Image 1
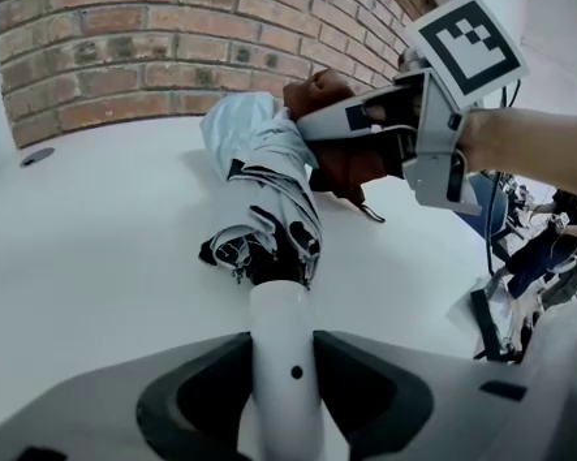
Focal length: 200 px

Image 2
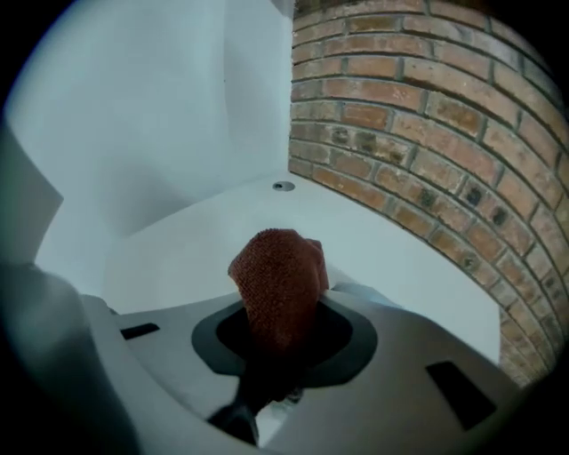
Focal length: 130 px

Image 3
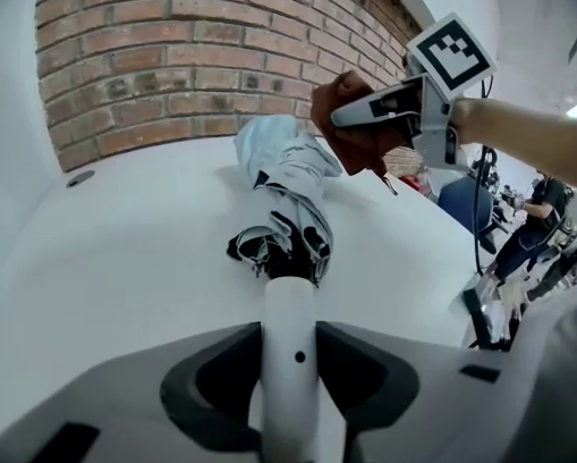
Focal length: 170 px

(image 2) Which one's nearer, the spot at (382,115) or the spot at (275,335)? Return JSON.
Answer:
{"answer": "spot at (275,335)"}
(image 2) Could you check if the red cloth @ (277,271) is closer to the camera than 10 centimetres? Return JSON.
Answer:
{"answer": true}
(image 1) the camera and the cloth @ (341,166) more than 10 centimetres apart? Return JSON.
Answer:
{"answer": true}
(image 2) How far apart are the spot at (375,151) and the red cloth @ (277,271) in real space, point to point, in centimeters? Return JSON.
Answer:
{"answer_cm": 33.3}
